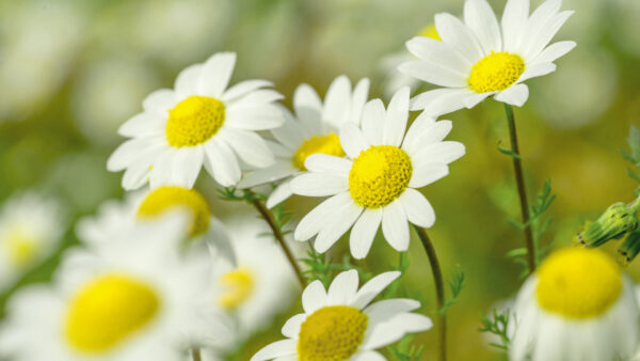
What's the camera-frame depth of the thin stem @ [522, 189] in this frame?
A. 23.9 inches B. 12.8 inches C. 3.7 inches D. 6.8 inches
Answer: D
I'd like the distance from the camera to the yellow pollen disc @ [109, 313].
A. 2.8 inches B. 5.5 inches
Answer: B
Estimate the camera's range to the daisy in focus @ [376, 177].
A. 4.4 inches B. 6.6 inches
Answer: B
